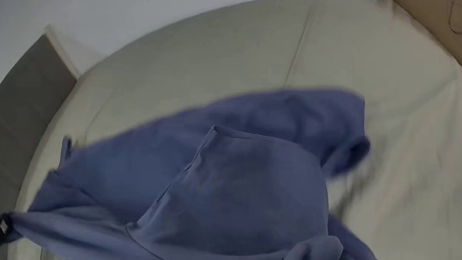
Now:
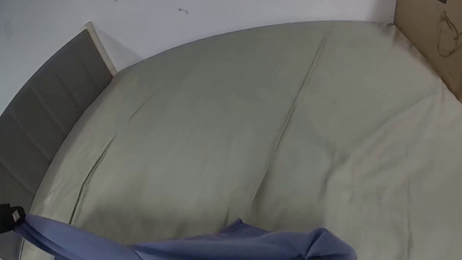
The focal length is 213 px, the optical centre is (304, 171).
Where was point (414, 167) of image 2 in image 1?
[451, 185]
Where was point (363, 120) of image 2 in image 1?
[379, 118]
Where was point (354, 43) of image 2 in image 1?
[348, 17]
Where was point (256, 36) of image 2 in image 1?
[228, 15]
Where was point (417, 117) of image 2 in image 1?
[443, 110]
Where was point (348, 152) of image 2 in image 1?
[366, 169]
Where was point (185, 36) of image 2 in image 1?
[149, 25]
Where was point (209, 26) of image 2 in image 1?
[174, 10]
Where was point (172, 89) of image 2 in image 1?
[130, 90]
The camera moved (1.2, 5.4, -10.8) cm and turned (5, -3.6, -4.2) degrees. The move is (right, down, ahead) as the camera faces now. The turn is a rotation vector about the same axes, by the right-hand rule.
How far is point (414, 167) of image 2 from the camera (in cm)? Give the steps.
In image 1: (451, 185)
Lens distortion: too large to triangulate
Depth ≈ 31.0 cm
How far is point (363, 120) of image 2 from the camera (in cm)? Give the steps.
In image 1: (379, 118)
Lens distortion: small
With the camera's turn undone = (379, 118) rotated by (-5, 3.6, 4.2) degrees = (396, 142)
Disparity in x = 396 - 363 = 33 px
Pixels from centre = 396 - 304 = 92 px
Depth = (focal length * move right - pixels from centre * move ahead) / disparity = (213 * 1.2 - 92 * (-10.8)) / 33 = (255.6 - (-993.6)) / 33 = 1249.2 / 33 = 37.9 cm
